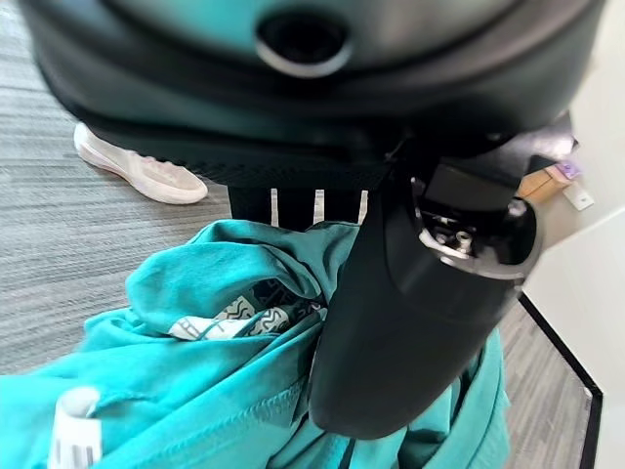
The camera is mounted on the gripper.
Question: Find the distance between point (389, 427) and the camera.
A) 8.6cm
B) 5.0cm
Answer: A

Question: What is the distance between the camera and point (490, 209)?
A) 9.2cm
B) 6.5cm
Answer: B

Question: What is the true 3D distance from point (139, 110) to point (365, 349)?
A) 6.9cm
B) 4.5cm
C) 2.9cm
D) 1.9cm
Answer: A

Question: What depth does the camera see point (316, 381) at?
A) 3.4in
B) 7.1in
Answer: A

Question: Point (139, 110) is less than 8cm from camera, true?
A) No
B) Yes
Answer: B

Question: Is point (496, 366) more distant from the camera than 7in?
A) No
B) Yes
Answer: A

